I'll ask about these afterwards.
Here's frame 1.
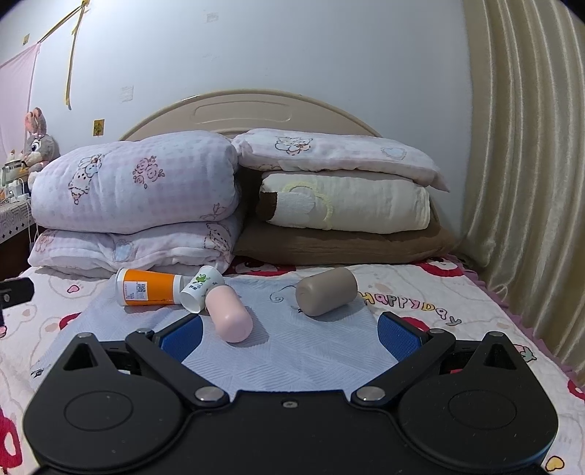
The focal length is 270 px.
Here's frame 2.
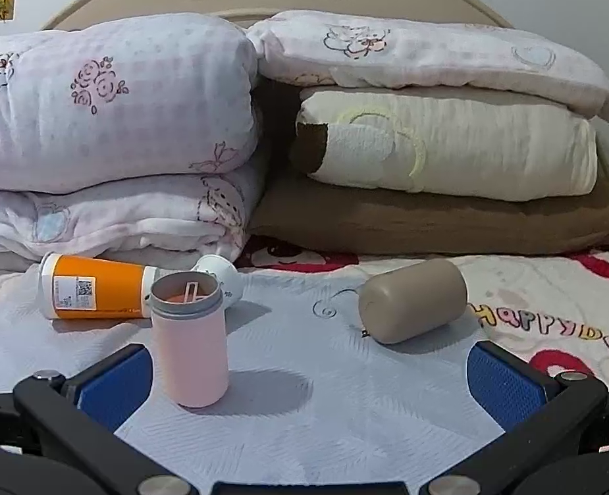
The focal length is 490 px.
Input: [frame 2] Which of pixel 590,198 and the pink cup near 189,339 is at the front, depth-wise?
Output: The pink cup near 189,339
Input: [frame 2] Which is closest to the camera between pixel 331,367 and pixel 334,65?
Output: Pixel 331,367
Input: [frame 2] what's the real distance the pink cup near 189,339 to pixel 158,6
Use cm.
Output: Approximately 96.2 cm
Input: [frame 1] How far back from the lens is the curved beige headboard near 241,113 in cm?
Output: Approximately 100.9 cm
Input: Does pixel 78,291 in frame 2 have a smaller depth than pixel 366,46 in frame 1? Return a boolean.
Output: True
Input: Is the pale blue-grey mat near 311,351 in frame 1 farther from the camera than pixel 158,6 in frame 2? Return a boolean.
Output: False
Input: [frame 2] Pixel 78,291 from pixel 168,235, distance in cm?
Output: Approximately 16.2 cm
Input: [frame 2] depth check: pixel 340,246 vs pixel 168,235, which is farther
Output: Pixel 340,246
